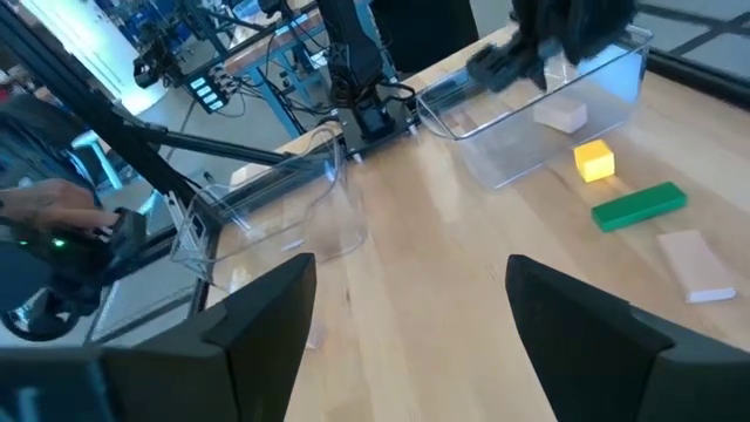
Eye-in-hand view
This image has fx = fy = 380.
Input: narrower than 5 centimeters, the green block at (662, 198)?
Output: yes
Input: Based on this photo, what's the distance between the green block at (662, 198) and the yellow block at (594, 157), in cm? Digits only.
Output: 7.8
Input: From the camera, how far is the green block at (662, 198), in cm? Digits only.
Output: 35.5
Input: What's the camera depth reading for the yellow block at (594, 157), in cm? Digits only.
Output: 40.8
